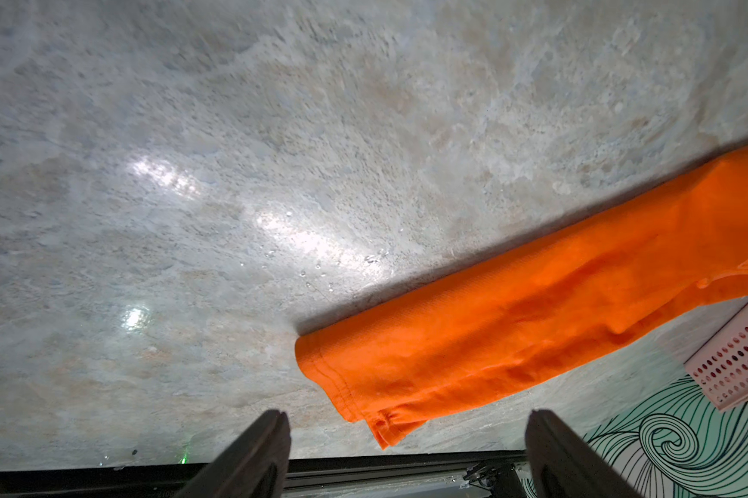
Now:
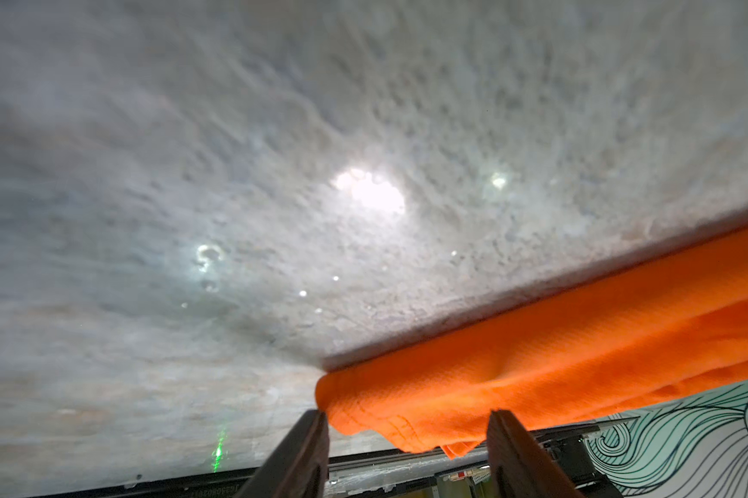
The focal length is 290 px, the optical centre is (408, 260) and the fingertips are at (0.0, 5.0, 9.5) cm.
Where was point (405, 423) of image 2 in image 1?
[344, 385]
